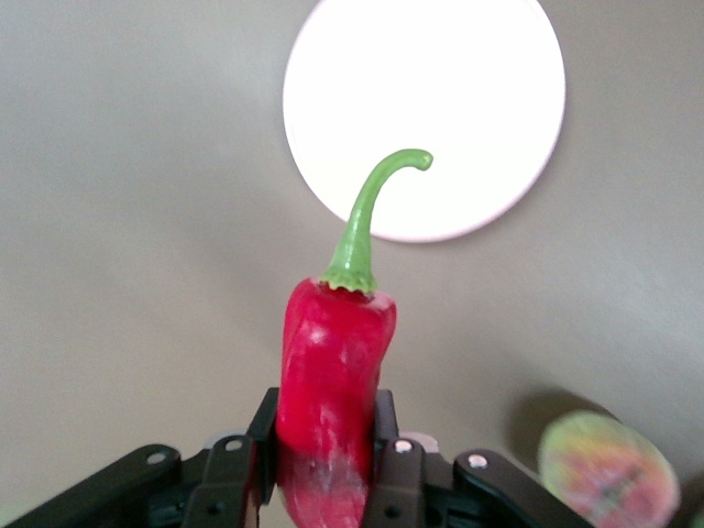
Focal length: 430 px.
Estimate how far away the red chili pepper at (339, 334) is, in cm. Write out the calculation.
Physical span: about 3.2 cm
Endpoints: (284, 325), (390, 344)
Span in the image = sqrt((390 - 284)^2 + (344 - 325)^2) = 108 px
Depth = focal length * physical span / span in the image = 430 * 3.2 / 108 = 12.7 cm
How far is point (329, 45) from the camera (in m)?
0.318
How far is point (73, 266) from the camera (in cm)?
40.8
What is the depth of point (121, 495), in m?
0.095
